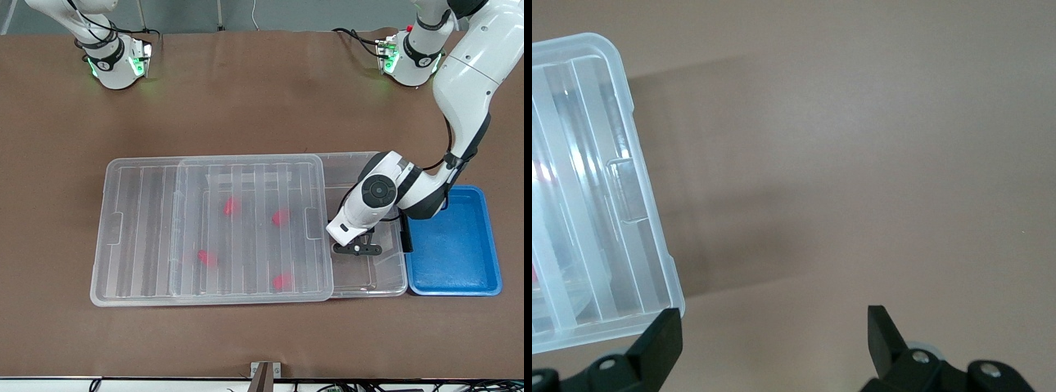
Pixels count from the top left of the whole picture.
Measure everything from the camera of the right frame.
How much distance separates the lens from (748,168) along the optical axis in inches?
23.07

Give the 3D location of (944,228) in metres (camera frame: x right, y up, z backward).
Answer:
(0.284, -0.059, -0.600)

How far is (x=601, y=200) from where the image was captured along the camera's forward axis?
1.520 feet

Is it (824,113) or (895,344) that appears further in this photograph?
(824,113)

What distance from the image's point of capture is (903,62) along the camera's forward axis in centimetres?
55.8

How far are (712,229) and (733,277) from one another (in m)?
0.104

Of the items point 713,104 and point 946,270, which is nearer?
point 713,104

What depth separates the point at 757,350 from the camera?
63.8 centimetres

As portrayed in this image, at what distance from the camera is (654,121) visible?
575 millimetres

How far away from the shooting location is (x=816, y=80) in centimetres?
56.4

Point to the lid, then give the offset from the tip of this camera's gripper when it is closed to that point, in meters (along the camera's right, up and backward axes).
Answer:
(589,187), offset (-0.293, 0.074, -0.299)

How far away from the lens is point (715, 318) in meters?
0.629

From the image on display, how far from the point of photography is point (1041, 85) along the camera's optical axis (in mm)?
562

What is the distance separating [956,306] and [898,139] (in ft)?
1.149

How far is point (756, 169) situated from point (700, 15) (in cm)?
28.6

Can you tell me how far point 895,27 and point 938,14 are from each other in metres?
0.077

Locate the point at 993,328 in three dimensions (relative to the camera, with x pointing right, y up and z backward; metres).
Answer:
(0.397, -0.263, -0.629)

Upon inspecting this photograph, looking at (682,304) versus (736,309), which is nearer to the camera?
(682,304)
